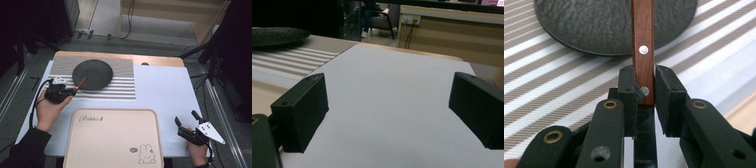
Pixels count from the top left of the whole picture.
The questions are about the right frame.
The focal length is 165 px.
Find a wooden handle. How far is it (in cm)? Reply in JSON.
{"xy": [642, 43], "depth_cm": 10.3}
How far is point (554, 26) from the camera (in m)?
0.189
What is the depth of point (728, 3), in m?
0.237
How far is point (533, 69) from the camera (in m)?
0.186
